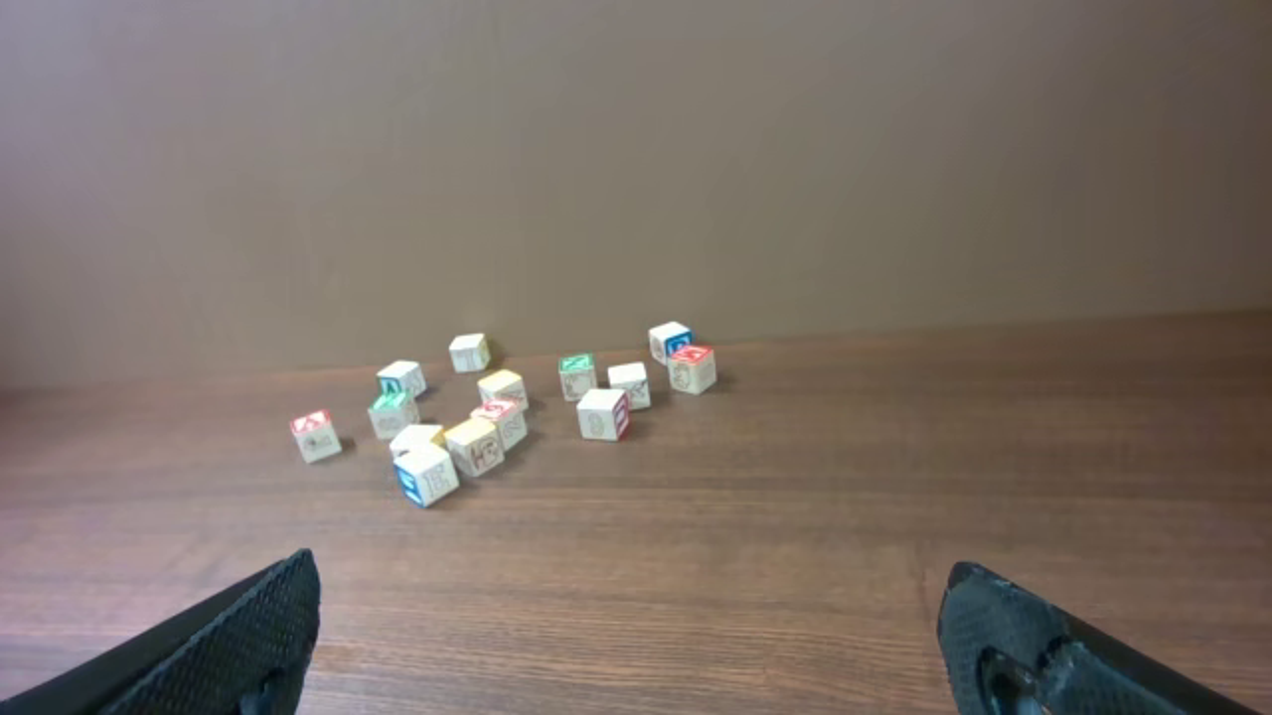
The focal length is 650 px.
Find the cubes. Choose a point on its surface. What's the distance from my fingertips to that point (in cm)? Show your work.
Where the fingertips would meet: pixel (628, 592), depth ≈ 9.5 cm
Cubes: pixel (497, 406), depth ≈ 52.0 cm
Forward = object depth - fingertip depth = 52.0 - 9.5 = 42.5 cm
Right of the fingertips ≈ -10.6 cm
Down from the fingertips ≈ 0.6 cm
Distance = √(forward² + right² + down²) = √(42.5² + (-10.6)² + 0.6²) = 43.8 cm
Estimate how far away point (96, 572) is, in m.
0.45
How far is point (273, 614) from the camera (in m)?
0.08
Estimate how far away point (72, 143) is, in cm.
66.7
